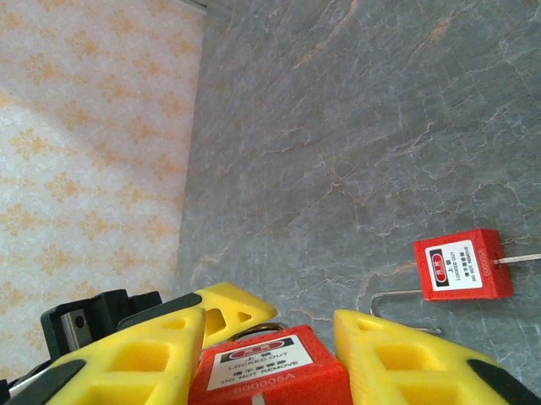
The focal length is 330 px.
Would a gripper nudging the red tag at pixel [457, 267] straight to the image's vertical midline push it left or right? Left.
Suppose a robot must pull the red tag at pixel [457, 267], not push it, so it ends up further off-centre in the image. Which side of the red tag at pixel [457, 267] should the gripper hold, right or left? Right.
